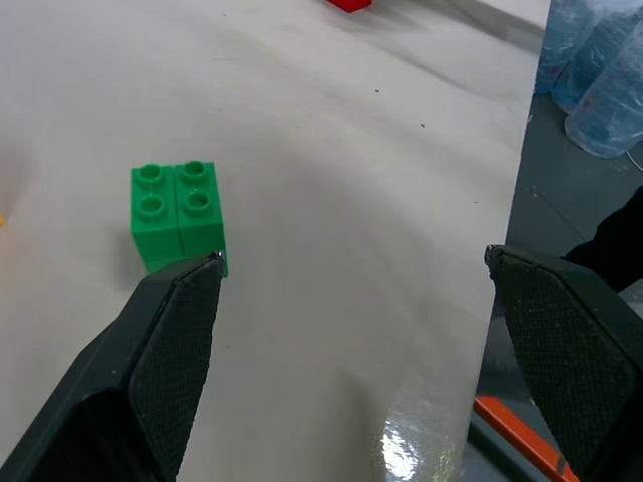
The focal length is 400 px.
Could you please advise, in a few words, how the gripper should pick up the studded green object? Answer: Grip its opposite sides gently.
Is it the green cube located at (177, 214) or the spot at pixel (507, 281) that's closer to the camera? Answer in JSON. Answer: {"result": "spot at pixel (507, 281)"}
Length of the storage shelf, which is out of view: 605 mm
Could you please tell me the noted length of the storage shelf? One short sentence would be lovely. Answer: The storage shelf's noted length is 605 mm.
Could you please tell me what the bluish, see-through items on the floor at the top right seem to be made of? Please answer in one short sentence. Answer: They seem to be made of clear plastic.
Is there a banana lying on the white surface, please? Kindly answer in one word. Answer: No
